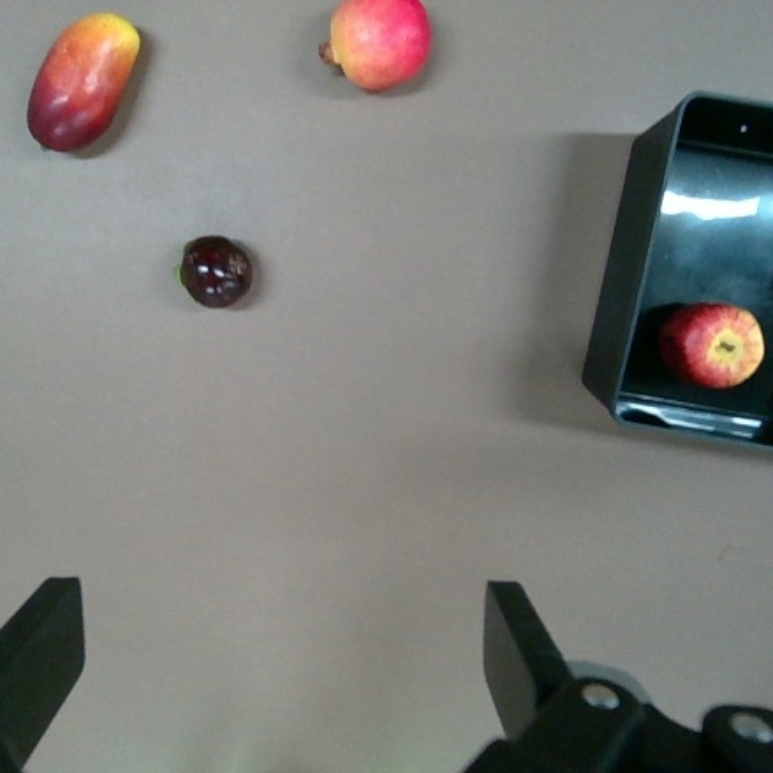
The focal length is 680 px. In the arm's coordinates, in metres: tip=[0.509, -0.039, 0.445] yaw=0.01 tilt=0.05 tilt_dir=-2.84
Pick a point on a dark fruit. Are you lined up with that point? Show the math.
Dark fruit: at (217, 270)
Where the gripper would land: (340, 375)
Gap right in the picture ~ -0.097 m
Gap up in the picture ~ 0.094 m
Picture right, in the arm's axes = (cos(yaw), sin(yaw)) = (cos(0.01), sin(0.01)) = (1.000, 0.010)
Picture up, in the arm's axes = (-sin(yaw), cos(yaw)) = (-0.010, 1.000)
Move = gap right * picture right + gap up * picture up = -0.097 * (1.000, 0.010) + 0.094 * (-0.010, 1.000) = (-0.098, 0.093) m
Goal = tip + move = (0.509, -0.039) + (-0.098, 0.093) = (0.411, 0.054) m
Length of the move = sqrt((-0.098)**2 + 0.093**2) = 0.135 m
Lined up (within 0.02 m)? 0.135 >= 0.02, so no
